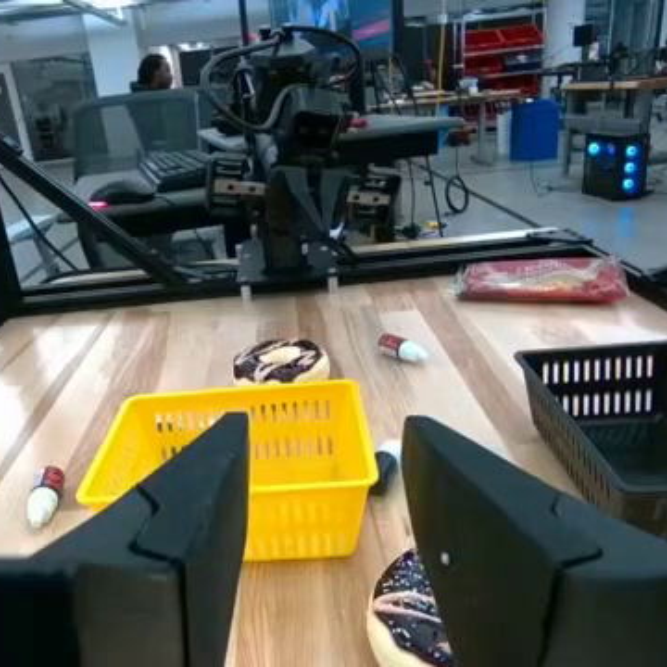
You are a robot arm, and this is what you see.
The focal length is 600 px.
> The arm sets a ruler down so it separates the chocolate-iced doughnut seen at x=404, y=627 from the chocolate-iced donut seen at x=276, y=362. Which side of the ruler is the chocolate-iced doughnut on in the image, right or left?
Right.
> If the picture were flipped upside down, would the chocolate-iced donut be above the chocolate-iced doughnut?
No.
> Of the two ends of the x-interval covering the chocolate-iced doughnut and the chocolate-iced donut, which, left or right, is set by the chocolate-iced donut?
Left.
